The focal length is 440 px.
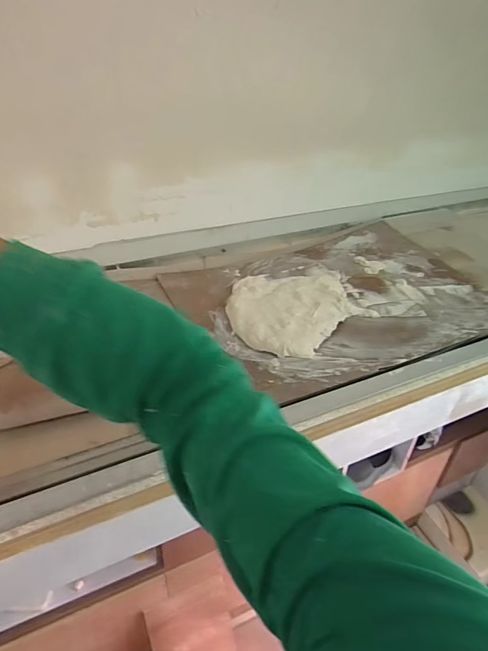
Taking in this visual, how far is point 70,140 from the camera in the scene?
0.64 m

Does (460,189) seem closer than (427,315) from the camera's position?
No

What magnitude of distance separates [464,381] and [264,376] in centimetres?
24.4

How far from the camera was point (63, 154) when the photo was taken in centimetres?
64.6

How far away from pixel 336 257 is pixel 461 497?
1498mm

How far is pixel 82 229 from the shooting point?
0.74m

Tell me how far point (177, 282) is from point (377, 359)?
368 mm

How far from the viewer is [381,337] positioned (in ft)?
2.07

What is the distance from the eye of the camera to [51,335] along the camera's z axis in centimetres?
28.9

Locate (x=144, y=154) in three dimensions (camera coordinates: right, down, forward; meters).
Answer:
(-0.157, -0.271, 0.701)

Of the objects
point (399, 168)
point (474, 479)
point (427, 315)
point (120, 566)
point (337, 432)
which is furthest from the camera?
point (474, 479)

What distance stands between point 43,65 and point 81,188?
180 millimetres

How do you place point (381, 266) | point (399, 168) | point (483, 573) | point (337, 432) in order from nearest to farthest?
point (337, 432) → point (381, 266) → point (399, 168) → point (483, 573)

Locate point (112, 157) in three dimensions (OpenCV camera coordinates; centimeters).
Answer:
(-20.2, -26.0, 68.4)

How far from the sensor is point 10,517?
1.264 feet

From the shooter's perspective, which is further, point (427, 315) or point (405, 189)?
point (405, 189)

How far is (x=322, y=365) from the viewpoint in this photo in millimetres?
597

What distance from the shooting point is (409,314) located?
2.226 feet

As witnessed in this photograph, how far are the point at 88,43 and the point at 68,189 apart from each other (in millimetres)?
207

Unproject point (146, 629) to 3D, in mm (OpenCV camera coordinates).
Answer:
(-330, 1024, 1492)

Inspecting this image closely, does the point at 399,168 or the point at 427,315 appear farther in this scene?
the point at 399,168

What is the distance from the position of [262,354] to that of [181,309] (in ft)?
0.55

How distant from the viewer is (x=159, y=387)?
305 mm
